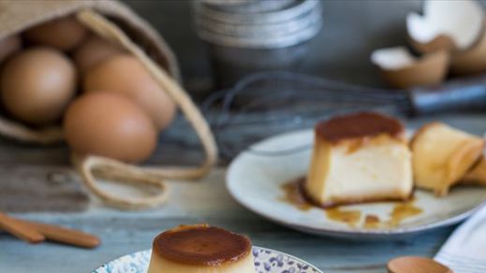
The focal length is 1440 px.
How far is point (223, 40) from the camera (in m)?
1.174
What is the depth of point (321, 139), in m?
0.978
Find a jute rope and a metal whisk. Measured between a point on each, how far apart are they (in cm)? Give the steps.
Jute rope: pixel (139, 172), depth ~ 104.2 cm
Metal whisk: pixel (328, 99), depth ~ 125.8 cm
Offset in the image plane ~ 16.0 cm
Depth offset = 125.8 - 104.2 = 21.6 cm
Total distance = sqrt(offset in the image plane**2 + depth offset**2) = sqrt(16.0**2 + 21.6**2) = 26.9 cm
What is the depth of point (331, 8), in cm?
127.4
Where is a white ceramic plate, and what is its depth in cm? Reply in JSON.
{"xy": [294, 162], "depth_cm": 105.4}
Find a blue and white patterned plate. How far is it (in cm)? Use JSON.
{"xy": [272, 267], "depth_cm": 83.7}
